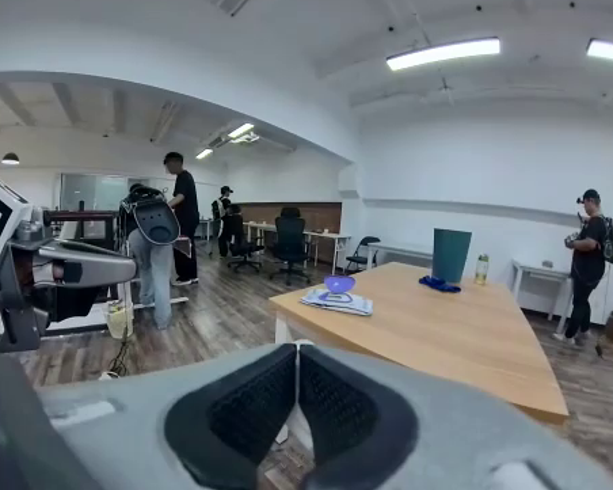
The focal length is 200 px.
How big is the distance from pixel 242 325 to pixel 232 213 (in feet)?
7.098

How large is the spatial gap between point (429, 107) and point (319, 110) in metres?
1.865

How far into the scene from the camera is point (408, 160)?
309.0cm

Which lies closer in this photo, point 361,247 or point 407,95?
point 407,95

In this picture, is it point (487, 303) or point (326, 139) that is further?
point (326, 139)

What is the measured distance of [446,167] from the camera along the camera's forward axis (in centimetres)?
269.4

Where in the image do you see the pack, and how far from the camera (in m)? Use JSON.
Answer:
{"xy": [337, 297], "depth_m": 0.644}

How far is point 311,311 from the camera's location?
1.942 feet

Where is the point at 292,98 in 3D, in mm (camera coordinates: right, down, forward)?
(-179, -1938, 2347)

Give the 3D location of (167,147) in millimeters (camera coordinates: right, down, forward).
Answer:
(-4318, -3041, 5230)

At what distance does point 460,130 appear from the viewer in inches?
97.00

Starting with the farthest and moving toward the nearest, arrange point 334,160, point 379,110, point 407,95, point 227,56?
1. point 334,160
2. point 379,110
3. point 407,95
4. point 227,56

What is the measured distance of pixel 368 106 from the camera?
10.305 feet

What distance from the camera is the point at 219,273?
10.609ft

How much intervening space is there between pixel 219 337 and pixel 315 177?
388.9cm

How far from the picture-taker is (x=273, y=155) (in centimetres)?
538.9

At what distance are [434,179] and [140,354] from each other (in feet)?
13.348

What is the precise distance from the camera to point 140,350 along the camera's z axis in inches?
45.26
